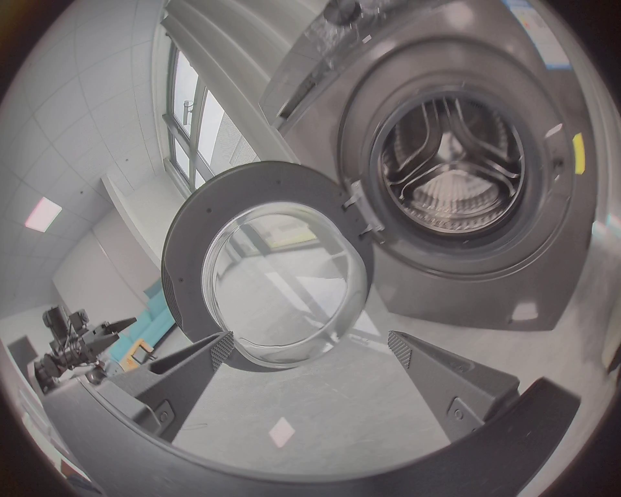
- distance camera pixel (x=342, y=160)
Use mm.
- 331 millimeters
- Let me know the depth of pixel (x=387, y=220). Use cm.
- 35.5 centimeters
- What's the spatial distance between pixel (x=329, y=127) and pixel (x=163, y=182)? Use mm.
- 4291 millimeters
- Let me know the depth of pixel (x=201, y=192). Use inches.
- 9.5 inches
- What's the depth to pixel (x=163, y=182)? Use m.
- 2.790 meters
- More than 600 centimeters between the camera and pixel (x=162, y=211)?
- No
